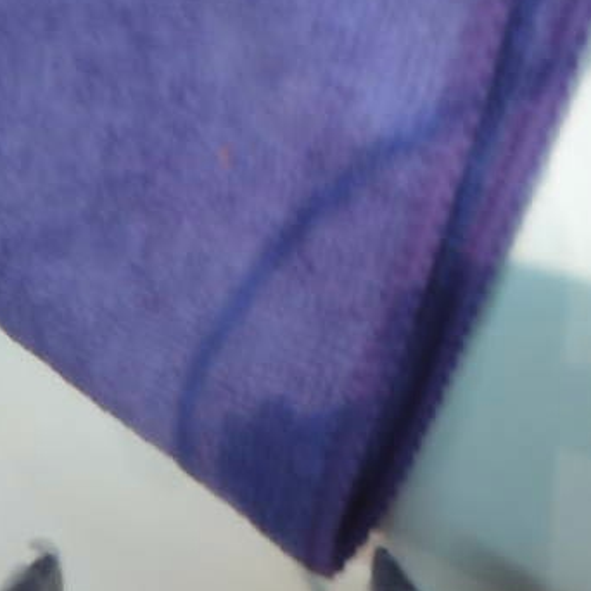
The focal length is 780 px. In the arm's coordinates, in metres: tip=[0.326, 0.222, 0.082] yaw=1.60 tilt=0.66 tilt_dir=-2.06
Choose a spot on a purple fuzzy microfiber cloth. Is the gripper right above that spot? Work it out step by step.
Purple fuzzy microfiber cloth: pixel (204, 106)
Going straight down, the gripper lands at: (371, 440)
Error right in the image ≈ -0.034 m
Error up in the image ≈ 0.051 m
Image right, in the arm's axes = (cos(yaw), sin(yaw)) = (cos(1.60), sin(1.60)) = (-0.029, 1.000)
Image up, in the arm's axes = (-sin(yaw), cos(yaw)) = (-1.000, -0.029)
Move = error right * image right + error up * image up = -0.034 * (-0.029, 1.000) + 0.051 * (-1.000, -0.029) = (-0.050, -0.035) m
Target = tip + move = (0.326, 0.222) + (-0.050, -0.035) = (0.276, 0.187) m
Length of the move = sqrt((-0.050)^2 + (-0.035)^2) = 0.061 m
Lined up (within 0.02 m)? 0.061 >= 0.02, so no
